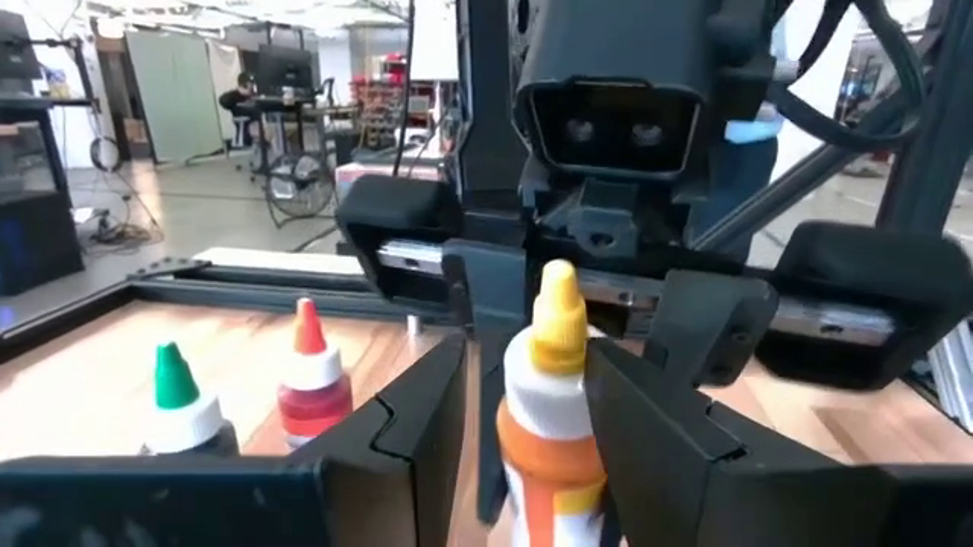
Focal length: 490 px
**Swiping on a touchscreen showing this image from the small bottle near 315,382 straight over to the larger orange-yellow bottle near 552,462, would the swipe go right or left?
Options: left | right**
right

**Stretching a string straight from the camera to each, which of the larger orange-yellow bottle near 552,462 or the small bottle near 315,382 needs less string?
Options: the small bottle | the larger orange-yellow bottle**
the larger orange-yellow bottle

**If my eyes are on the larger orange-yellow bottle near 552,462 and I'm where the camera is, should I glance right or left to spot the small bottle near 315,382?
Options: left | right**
left

